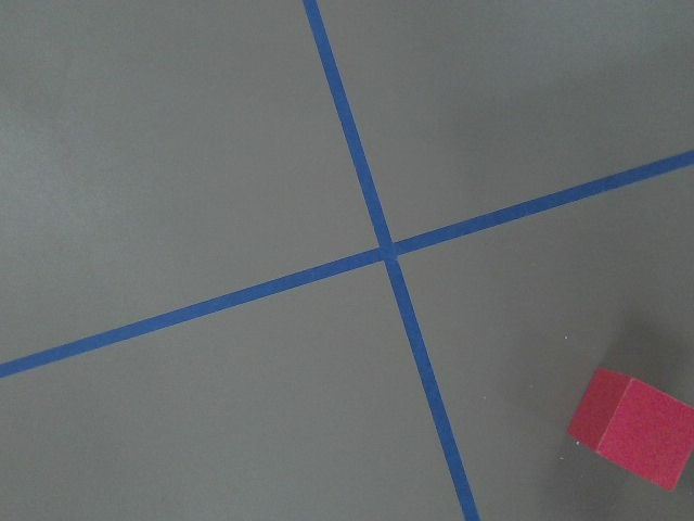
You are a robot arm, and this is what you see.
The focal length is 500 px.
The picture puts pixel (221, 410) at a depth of 0.37 m.
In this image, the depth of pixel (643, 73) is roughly 0.37 m.
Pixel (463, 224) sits 0.37 m from the camera.
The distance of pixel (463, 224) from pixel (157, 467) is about 0.29 m.
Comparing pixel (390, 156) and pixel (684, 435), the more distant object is pixel (390, 156).
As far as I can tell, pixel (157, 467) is 0.37 m from the camera.
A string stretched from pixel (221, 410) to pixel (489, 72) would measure 0.32 m.
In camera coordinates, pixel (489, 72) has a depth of 0.37 m.
